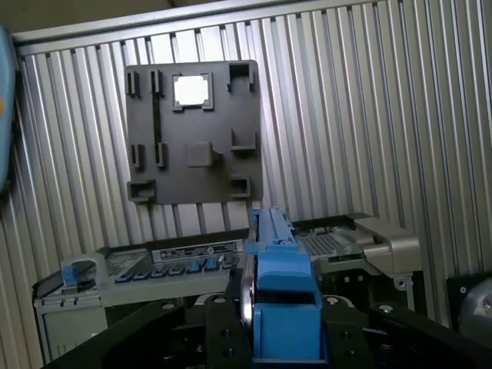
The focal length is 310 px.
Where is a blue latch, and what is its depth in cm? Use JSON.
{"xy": [70, 274], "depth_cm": 32.2}
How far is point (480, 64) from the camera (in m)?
0.468
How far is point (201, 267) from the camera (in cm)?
34.9
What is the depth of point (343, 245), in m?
0.359
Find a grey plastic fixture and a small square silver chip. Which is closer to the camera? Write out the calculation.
Grey plastic fixture: at (194, 154), depth ≈ 33.6 cm
Small square silver chip: at (191, 90), depth ≈ 45.4 cm
Compare the depths: 33.6 < 45.4
Closer: grey plastic fixture
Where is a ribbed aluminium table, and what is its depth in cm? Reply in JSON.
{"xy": [369, 115], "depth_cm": 47.2}
